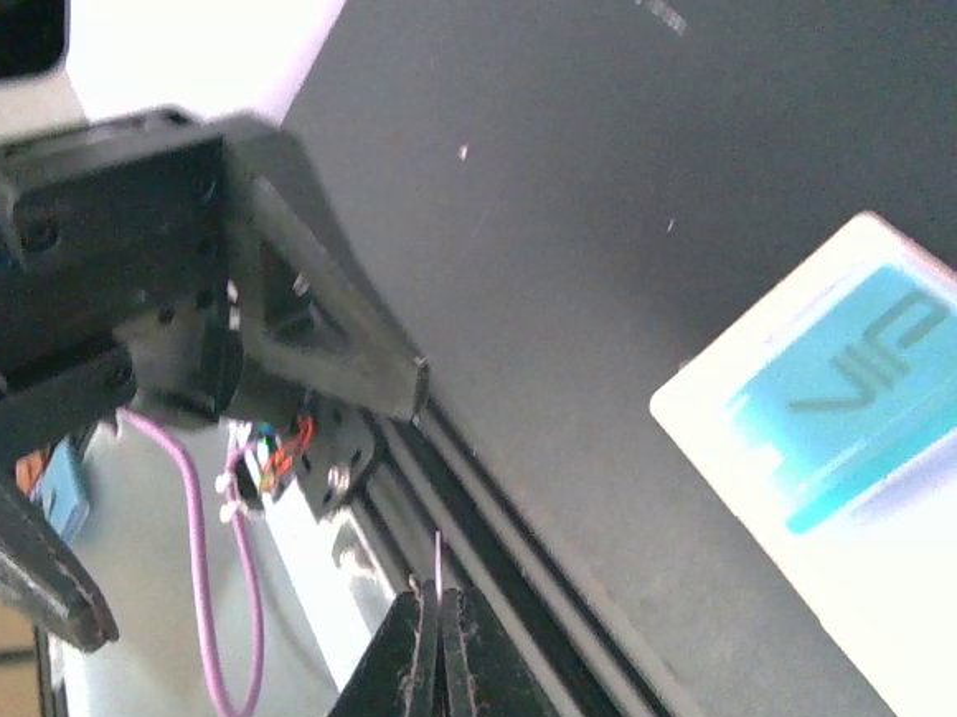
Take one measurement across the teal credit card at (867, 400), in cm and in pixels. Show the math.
True span ≈ 5.6 cm
Opposite edges: (810, 323), (911, 459)
Apparent span = √((911 - 810)² + (459 - 323)²) = 169 px
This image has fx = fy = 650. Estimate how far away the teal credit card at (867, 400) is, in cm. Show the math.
Distance from the camera = focal length · true span / apparent span = 650 · 5.6 / 169 = 21.5 cm
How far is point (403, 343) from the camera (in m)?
0.143
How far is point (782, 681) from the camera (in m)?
0.222
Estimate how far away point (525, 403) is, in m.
0.325
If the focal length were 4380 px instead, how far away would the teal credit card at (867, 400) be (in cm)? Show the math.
Distance from the camera = focal length · true span / apparent span = 4380 · 5.6 / 169 = 145.1 cm
